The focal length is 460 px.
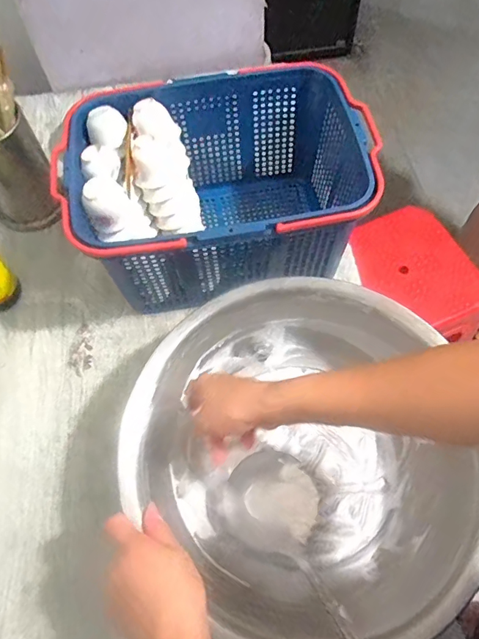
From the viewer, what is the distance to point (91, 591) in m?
0.501

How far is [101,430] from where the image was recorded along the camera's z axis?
57.6cm

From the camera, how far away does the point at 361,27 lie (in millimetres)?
2099

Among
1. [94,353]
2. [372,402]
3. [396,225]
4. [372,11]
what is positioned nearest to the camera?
[372,402]

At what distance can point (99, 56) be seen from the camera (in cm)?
81.9

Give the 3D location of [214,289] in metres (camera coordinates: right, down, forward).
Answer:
(-0.032, -0.038, 0.603)

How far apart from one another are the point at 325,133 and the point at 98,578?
0.619 metres

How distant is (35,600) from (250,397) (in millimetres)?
341

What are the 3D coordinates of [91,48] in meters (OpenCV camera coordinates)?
(-0.255, -0.469, 0.804)

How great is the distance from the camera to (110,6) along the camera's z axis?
75.5 cm

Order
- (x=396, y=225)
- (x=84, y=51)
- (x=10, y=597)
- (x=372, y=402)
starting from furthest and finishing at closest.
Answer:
1. (x=396, y=225)
2. (x=84, y=51)
3. (x=10, y=597)
4. (x=372, y=402)

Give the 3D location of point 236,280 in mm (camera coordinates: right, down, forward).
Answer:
(-4, -49, 585)

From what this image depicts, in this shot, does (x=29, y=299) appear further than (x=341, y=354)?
Yes

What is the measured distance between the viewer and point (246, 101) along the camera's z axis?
2.035 feet

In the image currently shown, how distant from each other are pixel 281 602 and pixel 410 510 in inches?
6.70

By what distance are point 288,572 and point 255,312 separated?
0.933ft

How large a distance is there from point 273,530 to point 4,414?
357 mm

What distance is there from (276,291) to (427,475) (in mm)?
267

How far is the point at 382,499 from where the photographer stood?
523mm

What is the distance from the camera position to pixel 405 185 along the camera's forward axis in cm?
173.6

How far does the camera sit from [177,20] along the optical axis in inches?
31.08

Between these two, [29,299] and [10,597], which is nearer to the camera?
[10,597]

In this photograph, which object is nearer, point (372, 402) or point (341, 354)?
point (372, 402)
